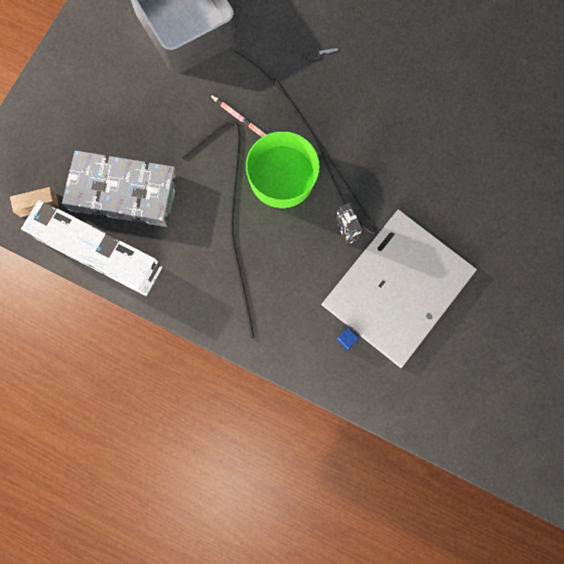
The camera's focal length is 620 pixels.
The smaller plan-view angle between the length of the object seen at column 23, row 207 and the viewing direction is 71°.
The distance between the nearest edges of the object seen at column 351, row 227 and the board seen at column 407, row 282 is 2.1 cm.
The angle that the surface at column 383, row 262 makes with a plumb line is 90°.
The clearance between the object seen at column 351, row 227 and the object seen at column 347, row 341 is 13.7 cm.
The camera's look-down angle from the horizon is 79°.
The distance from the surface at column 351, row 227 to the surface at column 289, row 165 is 16.8 cm.
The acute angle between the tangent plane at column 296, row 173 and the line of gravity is 90°.
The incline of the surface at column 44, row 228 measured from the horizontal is 0°.
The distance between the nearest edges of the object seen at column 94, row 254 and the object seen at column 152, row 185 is 1.3 cm.
